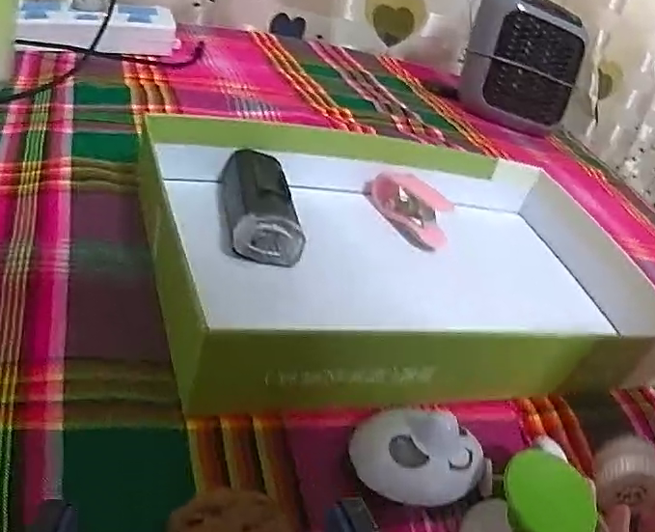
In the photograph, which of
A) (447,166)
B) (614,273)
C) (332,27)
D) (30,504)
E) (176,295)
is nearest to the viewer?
(30,504)

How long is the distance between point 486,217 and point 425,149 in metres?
0.062

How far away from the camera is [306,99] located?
1.427ft

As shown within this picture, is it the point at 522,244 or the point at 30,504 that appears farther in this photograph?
the point at 522,244

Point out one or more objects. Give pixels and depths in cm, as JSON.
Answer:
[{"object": "tablecloth", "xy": [10, 303], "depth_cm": 18.4}, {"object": "box", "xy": [403, 368], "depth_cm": 18.7}]

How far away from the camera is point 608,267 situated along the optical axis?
0.999ft

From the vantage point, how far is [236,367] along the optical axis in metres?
0.162

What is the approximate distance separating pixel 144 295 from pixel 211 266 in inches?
1.35

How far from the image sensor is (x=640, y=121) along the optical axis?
0.812m

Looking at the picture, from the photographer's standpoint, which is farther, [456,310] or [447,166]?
[447,166]

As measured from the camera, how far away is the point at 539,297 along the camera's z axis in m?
0.295

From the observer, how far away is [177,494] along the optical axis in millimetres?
148

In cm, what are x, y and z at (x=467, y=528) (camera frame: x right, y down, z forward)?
(4.6, 7.7, 16.6)

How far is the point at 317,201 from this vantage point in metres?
0.299

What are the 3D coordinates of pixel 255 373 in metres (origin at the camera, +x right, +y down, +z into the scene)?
(-0.020, 0.030, 0.166)

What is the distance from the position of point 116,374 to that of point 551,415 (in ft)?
0.549

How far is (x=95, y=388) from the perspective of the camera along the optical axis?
0.167 meters

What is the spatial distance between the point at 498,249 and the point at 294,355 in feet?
0.627
